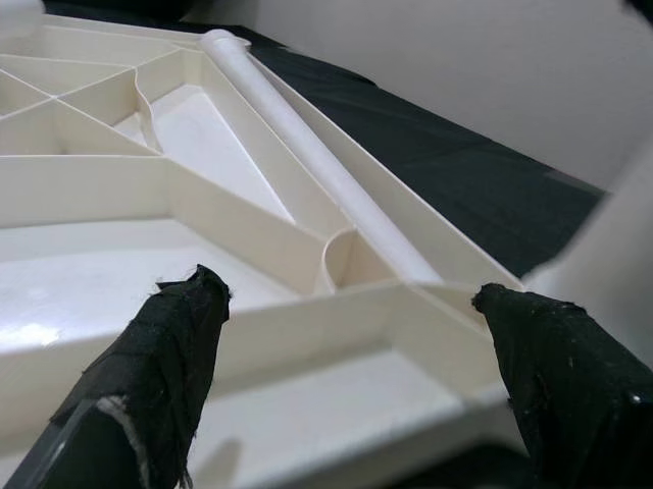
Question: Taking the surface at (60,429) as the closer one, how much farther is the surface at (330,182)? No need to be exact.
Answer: Looks like 7 in.

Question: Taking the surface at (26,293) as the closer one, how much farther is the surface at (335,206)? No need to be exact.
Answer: Looks like 2 in.

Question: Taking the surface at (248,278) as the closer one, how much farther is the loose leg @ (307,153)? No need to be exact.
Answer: Looks like 2 in.

